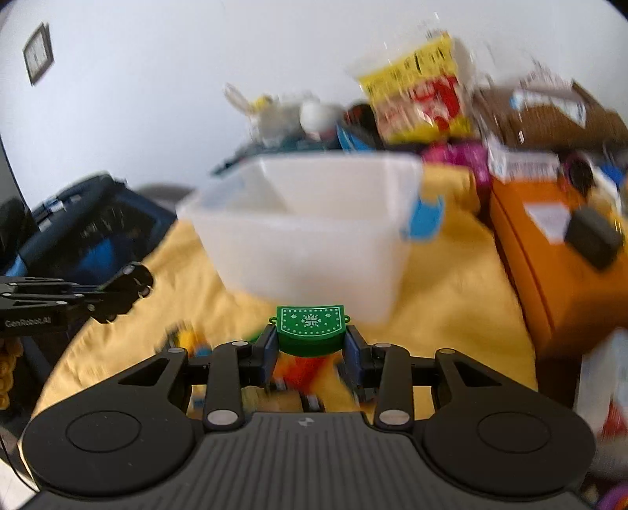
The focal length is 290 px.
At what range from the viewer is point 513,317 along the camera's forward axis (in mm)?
264

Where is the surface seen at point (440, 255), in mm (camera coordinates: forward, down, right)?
(374, -13, 174)

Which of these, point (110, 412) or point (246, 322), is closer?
point (110, 412)

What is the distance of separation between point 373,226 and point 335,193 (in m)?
0.201

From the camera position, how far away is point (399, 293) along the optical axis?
0.336 meters

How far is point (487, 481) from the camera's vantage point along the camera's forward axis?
3.4cm

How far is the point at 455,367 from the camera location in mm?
76

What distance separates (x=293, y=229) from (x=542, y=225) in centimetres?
27.3

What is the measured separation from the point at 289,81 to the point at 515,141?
582 millimetres

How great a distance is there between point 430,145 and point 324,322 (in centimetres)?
51.7

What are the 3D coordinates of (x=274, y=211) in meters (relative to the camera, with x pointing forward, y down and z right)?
(0.465, -0.086, -0.062)

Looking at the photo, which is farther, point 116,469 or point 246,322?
point 246,322

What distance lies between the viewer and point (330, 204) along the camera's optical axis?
0.422 m

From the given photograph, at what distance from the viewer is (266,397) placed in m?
0.248

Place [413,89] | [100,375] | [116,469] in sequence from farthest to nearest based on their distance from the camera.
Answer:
[413,89] → [100,375] → [116,469]

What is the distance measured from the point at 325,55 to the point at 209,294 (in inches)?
24.56

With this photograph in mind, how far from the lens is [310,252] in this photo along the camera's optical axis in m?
0.274

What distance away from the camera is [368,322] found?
1.012 ft

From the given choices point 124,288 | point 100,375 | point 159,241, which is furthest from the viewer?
point 159,241

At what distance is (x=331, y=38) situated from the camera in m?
0.559

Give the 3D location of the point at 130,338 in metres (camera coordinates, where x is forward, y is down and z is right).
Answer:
(0.354, 0.107, -0.263)

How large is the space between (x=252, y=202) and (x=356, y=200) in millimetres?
158

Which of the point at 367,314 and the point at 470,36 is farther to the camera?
the point at 470,36
